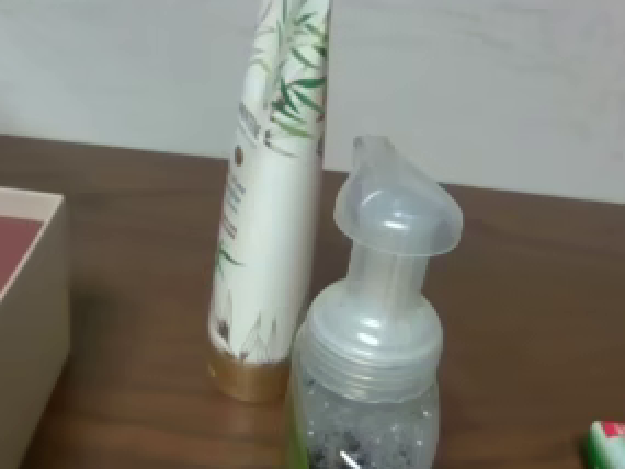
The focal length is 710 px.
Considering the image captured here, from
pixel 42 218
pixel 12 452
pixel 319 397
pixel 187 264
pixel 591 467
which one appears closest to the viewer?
pixel 319 397

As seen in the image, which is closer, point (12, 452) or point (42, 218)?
point (12, 452)

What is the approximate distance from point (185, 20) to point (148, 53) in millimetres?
42

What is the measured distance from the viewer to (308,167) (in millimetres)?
302

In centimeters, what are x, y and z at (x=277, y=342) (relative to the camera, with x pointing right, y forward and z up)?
(-1.7, 33.9, -5.2)

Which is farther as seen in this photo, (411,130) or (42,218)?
(411,130)

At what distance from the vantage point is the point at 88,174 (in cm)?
56.3

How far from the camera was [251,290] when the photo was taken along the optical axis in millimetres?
325

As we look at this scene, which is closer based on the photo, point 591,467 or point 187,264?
point 591,467

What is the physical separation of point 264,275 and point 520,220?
0.33 meters

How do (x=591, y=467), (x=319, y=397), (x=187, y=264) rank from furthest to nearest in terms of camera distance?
(x=187, y=264)
(x=591, y=467)
(x=319, y=397)

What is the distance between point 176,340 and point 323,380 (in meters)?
0.20

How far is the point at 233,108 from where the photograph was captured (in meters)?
0.61

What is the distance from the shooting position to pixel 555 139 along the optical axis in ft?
2.05

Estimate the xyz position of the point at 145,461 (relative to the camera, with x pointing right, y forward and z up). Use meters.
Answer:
(-0.076, 0.314, -0.103)

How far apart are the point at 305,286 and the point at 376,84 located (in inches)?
11.97

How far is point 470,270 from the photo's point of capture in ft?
1.67

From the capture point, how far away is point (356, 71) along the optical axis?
0.59m

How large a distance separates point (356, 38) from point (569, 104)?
188 mm

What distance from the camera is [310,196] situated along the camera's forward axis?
313 mm

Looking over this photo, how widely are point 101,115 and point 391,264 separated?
0.47 meters

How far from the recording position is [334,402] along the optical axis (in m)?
0.20

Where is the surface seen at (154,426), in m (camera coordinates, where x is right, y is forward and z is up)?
(-0.076, 0.334, -0.092)
